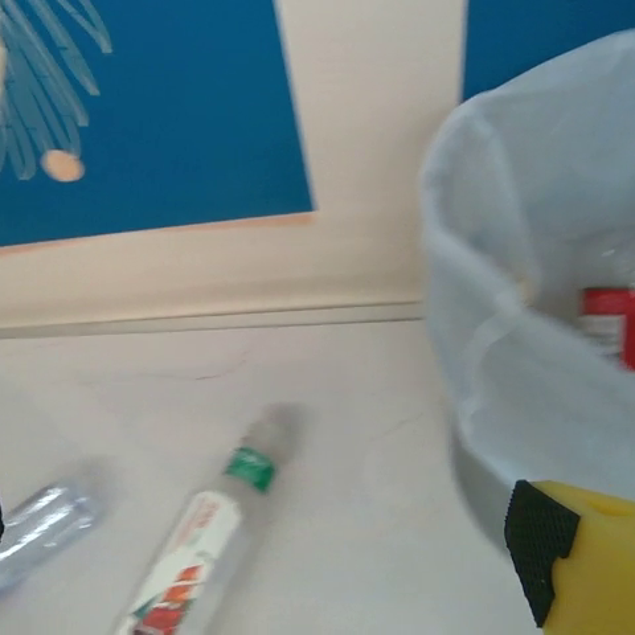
After img = np.flipud(img), which side of the red-labelled bottle at x=626, y=324 is the green-capped bottle at x=211, y=543 on, right or left? -> Left.
Would a sideways shift to the camera's right take the gripper away from or toward the red-labelled bottle at x=626, y=324? -> Toward.
Turning the photo upside down by spinning it 180 degrees, on which side would the green-capped bottle at x=211, y=543 appear, left or right? -> Right.
